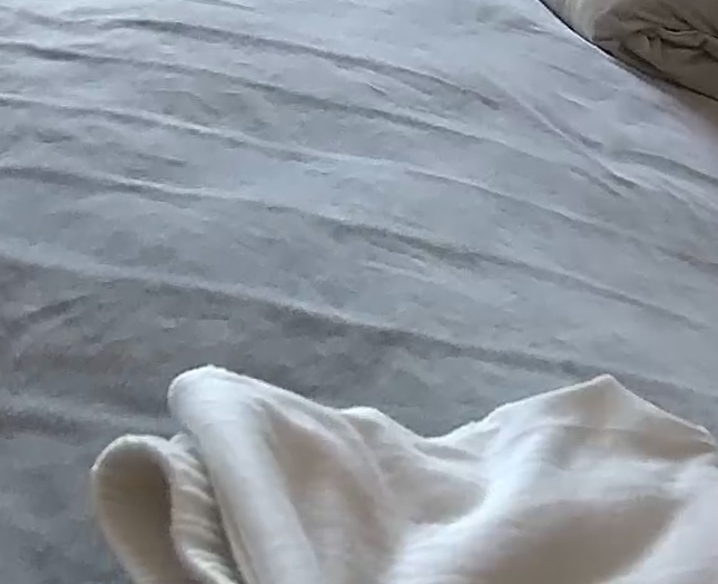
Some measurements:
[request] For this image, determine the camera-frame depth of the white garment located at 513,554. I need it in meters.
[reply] Depth: 0.18 meters.
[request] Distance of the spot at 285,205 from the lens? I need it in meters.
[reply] Somewhere near 0.31 meters.
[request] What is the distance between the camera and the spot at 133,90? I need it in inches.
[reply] It's about 14 inches away.
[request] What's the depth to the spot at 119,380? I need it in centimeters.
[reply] 21 centimeters or so.
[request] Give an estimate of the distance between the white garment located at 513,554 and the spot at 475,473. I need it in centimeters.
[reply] I'd say 3 centimeters.
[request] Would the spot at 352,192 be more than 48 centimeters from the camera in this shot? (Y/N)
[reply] N
